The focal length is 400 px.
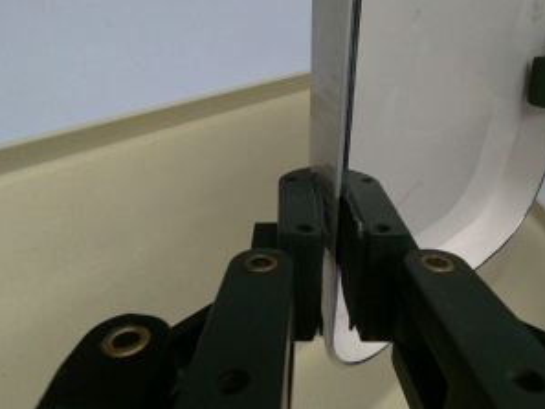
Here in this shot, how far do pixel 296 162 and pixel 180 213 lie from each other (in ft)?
0.263

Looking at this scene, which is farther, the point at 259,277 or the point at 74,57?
the point at 74,57

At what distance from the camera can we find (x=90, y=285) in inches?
6.54

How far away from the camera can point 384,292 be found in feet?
0.265

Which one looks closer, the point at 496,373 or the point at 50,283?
the point at 496,373

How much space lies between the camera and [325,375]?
0.179 metres

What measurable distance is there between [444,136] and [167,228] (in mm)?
129

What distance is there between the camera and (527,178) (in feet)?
0.621

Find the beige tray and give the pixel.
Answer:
(94,259)

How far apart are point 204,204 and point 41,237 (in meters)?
0.072

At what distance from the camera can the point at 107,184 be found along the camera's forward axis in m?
0.193

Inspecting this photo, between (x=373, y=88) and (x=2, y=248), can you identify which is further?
(x=2, y=248)

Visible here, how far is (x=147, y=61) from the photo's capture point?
9.67 inches

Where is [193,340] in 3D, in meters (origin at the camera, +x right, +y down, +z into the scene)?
(-0.013, 0.023, 0.068)

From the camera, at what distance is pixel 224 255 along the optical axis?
19.4cm

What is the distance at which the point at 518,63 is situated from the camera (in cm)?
16.1

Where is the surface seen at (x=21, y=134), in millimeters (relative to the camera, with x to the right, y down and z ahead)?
(-118, -33, 193)

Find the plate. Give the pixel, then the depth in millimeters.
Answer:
(450, 121), 153 millimeters

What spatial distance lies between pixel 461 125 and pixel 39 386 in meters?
0.186
